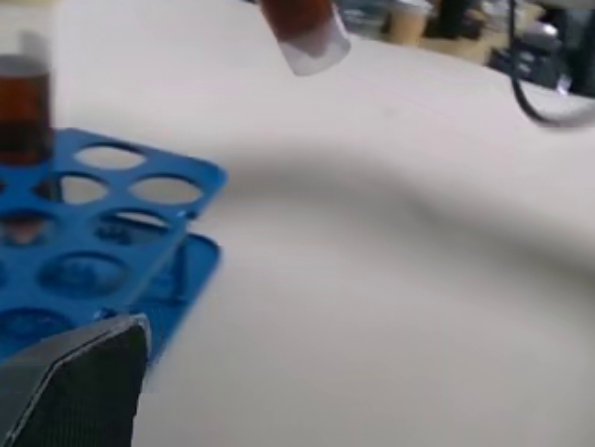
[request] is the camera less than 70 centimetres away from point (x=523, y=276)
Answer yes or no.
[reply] yes
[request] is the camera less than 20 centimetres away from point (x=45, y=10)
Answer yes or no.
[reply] no
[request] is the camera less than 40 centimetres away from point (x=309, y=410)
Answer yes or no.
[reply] yes
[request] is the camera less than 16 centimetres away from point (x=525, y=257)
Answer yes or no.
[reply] no
